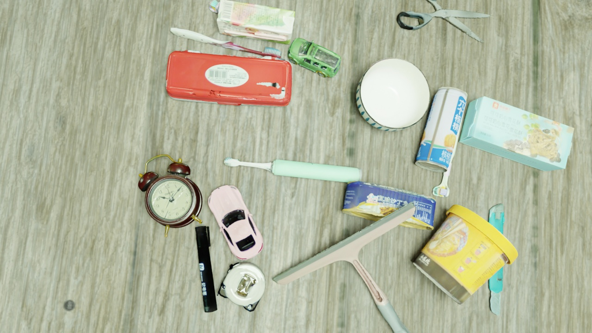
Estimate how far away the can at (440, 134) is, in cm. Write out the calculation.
Edges: (454, 88), (431, 170)
Real size across the line of sight ~ 14.3 cm
Apparent size = sqrt((454 - 431)**2 + (170 - 88)**2) = 85 px
Focal length ~ 420 px
Distance = focal length * real size / apparent size = 420 * 14.3 / 85 = 70.7 cm
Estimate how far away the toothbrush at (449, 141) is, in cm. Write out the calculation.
Edges: (453, 88), (434, 195)
Real size across the line of sight ~ 18.7 cm
Apparent size = sqrt((453 - 434)**2 + (195 - 88)**2) = 109 px
Distance = focal length * real size / apparent size = 420 * 18.7 / 109 = 72.1 cm
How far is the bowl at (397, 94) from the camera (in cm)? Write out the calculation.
Edges: (356, 94), (430, 94)
Real size across the line of sight ~ 12.1 cm
Apparent size = 430 - 356 = 74 px
Distance = focal length * real size / apparent size = 420 * 12.1 / 74 = 68.7 cm
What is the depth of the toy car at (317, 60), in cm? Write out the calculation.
Edges: (289, 46), (338, 69)
Real size across the line of sight ~ 9.0 cm
Apparent size = sqrt((338 - 289)**2 + (69 - 46)**2) = 54 px
Distance = focal length * real size / apparent size = 420 * 9.0 / 54 = 70.0 cm
